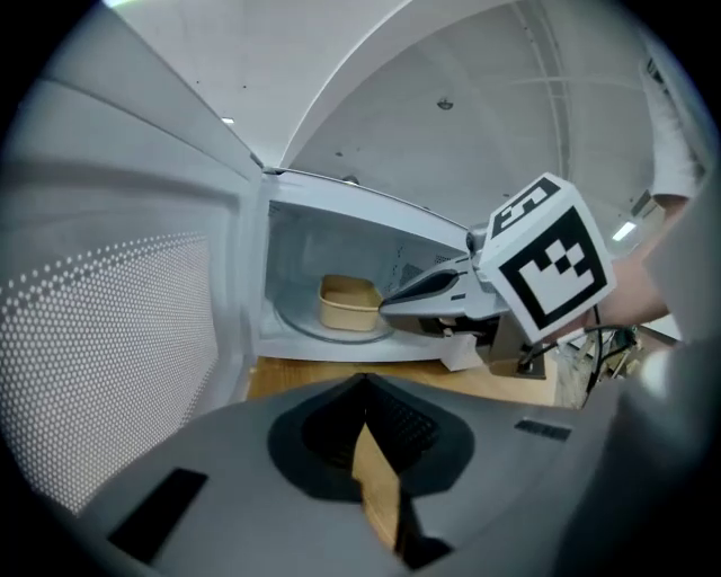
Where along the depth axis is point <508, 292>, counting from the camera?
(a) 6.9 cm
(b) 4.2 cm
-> (a)
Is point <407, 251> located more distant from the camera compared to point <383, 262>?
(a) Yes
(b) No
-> (b)
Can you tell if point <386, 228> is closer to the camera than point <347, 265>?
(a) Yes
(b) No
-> (a)
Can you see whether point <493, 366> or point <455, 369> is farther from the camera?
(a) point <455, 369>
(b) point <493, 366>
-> (a)
